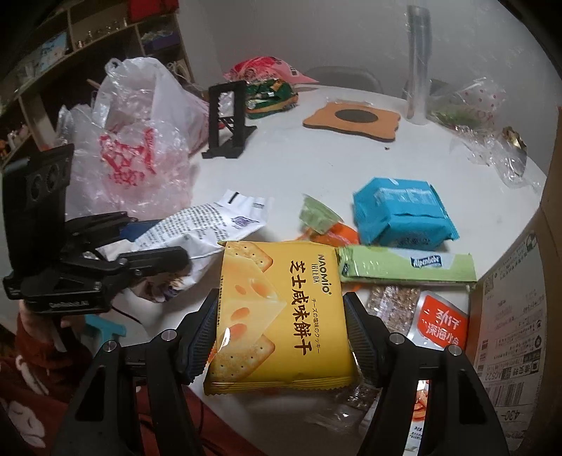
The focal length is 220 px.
1. Who's farther from the camera here, the yellow cheese cracker packet at (274, 336) or the orange-red pouch at (438, 322)?
The orange-red pouch
2. Is it more than 0.1 m from the camera to the blue packet at (400, 210)? Return a boolean.
True
3. From the camera, how far is the cork coaster at (351, 119)?
0.383 m
4. Tell me the distance from the camera to the crumpled plastic bag at (140, 150).
0.241 m
